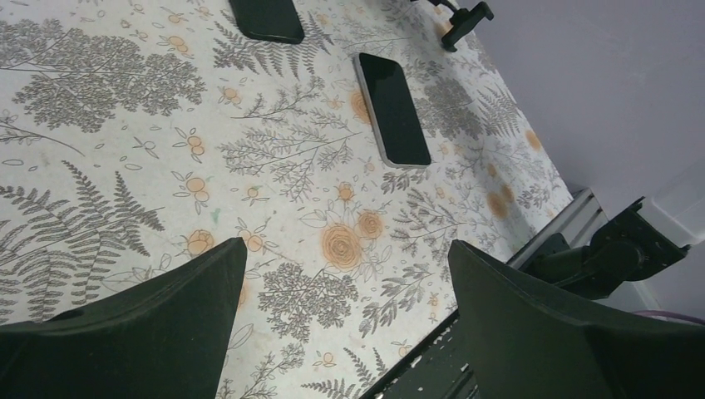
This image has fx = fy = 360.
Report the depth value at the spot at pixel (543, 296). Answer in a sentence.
The estimated depth of the spot at pixel (543, 296) from the camera is 8.8 centimetres.

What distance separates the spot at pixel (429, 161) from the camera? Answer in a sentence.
The spot at pixel (429, 161) lies at roughly 41.6 centimetres from the camera.

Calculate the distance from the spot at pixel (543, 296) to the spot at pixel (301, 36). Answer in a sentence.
The spot at pixel (543, 296) and the spot at pixel (301, 36) are 36.7 centimetres apart.

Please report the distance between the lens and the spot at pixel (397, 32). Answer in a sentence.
Along the camera's viewing axis, the spot at pixel (397, 32) is 50.4 centimetres out.

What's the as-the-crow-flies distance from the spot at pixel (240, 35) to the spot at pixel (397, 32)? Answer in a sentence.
The spot at pixel (240, 35) and the spot at pixel (397, 32) sit about 25.0 centimetres from each other.

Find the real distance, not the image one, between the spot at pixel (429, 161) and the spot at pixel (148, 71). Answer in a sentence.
The spot at pixel (429, 161) and the spot at pixel (148, 71) sit about 28.9 centimetres from each other.

